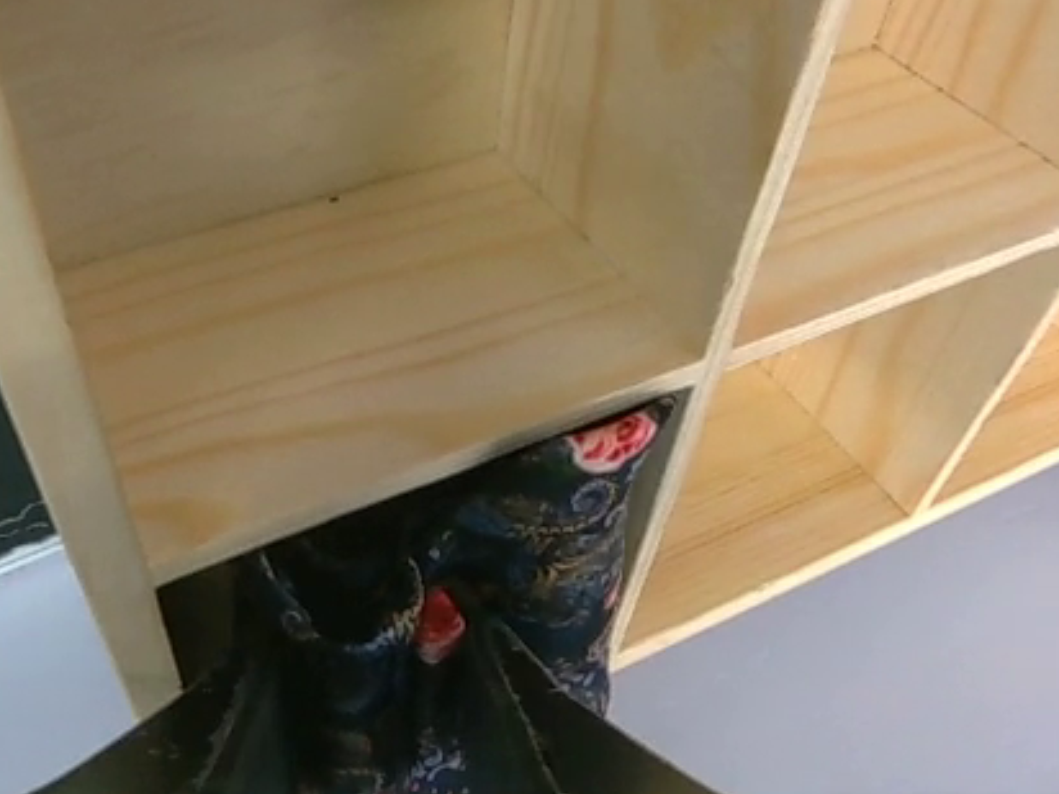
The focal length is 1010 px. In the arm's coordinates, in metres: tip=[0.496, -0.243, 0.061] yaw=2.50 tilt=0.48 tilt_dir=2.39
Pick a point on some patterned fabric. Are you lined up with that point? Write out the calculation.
Patterned fabric: pixel (358, 605)
Where the gripper would land: (376, 625)
Offset right in the image: about -0.007 m
Offset up in the image: about 0.025 m
Image right, in the arm's axes = (cos(yaw), sin(yaw)) = (cos(2.50), sin(2.50)) = (-0.801, 0.598)
Image up, in the arm's axes = (-sin(yaw), cos(yaw)) = (-0.598, -0.801)
Move = offset right * image right + offset up * image up = -0.007 * (-0.801, 0.598) + 0.025 * (-0.598, -0.801) = (-0.009, -0.024) m
Target = tip + move = (0.496, -0.243) + (-0.009, -0.024) = (0.487, -0.267) m
Distance to move = sqrt((-0.009)^2 + (-0.024)^2) = 0.026 m
Lined up (within 0.02 m)? 0.026 >= 0.02, so no
